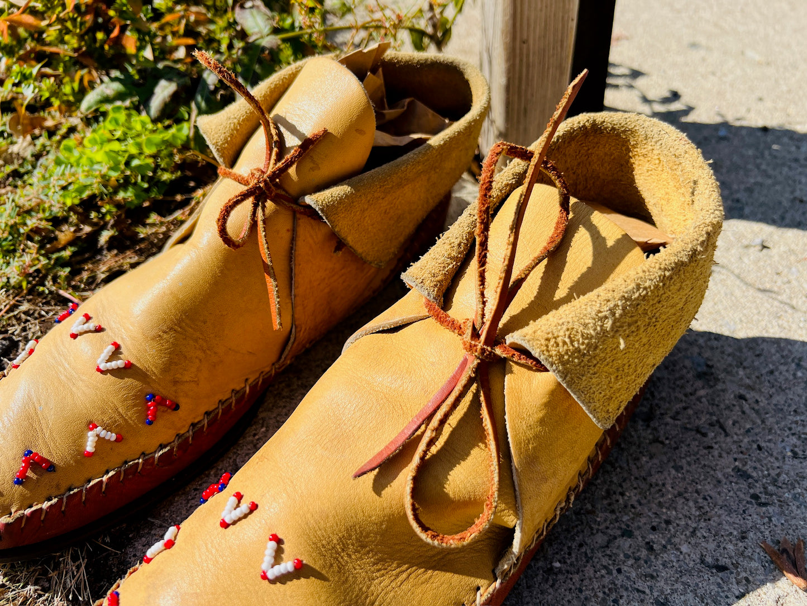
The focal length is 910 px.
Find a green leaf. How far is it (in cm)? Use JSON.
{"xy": [106, 95], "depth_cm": 51.2}
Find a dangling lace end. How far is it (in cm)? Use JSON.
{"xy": [415, 420], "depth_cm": 30.5}
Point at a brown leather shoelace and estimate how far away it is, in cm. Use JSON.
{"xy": [482, 326], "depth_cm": 30.9}
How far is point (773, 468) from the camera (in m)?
0.376
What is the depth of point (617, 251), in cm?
32.9
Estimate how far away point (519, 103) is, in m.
0.486
